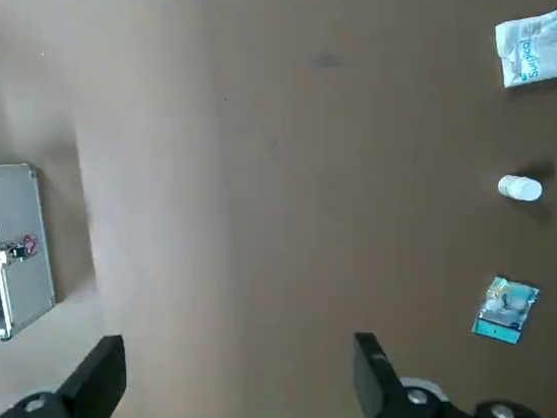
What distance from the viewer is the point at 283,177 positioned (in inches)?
24.23

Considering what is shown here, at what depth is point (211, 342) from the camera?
2.205ft

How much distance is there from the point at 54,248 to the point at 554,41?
0.830m

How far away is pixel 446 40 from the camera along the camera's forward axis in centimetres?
57.3

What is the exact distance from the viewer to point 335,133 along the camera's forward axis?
60.1 centimetres

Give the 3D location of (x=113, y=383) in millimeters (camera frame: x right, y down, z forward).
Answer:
(-54, 57, 128)

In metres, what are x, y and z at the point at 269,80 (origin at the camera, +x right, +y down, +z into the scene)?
(-0.013, -0.194, 0.589)

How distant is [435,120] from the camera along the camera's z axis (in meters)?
0.594

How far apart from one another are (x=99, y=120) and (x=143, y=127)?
2.89 inches

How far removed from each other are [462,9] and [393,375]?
0.607 metres

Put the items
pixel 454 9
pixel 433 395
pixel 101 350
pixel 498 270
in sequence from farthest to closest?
1. pixel 498 270
2. pixel 454 9
3. pixel 101 350
4. pixel 433 395

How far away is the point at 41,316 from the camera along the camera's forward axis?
67.3cm

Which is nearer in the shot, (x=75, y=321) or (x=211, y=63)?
(x=211, y=63)

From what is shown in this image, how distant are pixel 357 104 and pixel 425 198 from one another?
18.0 centimetres

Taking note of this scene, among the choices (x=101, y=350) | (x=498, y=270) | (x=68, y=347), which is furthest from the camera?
(x=68, y=347)

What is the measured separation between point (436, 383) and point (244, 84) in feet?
1.908

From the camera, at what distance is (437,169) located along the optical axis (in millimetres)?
608

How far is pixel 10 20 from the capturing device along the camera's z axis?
1.920 ft

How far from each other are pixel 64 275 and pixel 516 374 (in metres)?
0.775

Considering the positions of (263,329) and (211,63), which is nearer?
(211,63)

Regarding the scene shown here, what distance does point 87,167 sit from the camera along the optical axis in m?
0.623

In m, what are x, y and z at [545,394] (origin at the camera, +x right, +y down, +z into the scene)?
(0.439, 0.305, 0.669)

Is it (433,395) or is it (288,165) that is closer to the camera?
(433,395)
